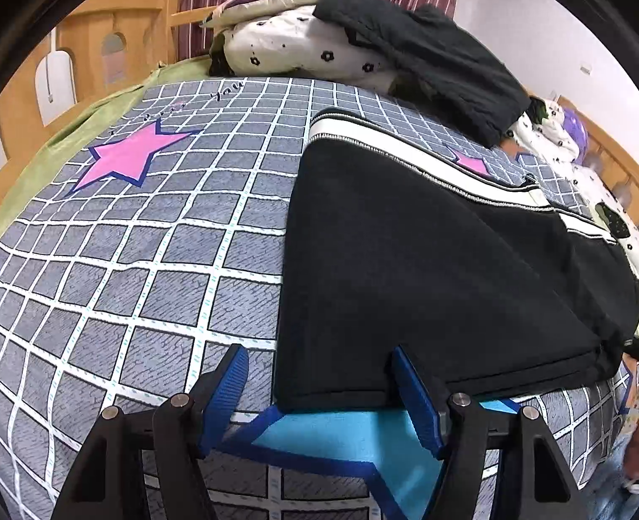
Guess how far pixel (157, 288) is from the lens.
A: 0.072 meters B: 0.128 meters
B

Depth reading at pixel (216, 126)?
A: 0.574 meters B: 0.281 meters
B

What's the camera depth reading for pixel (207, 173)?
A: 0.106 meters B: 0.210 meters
B

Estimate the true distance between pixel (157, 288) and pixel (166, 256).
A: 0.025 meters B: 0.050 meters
A

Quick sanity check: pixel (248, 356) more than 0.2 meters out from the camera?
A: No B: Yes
A

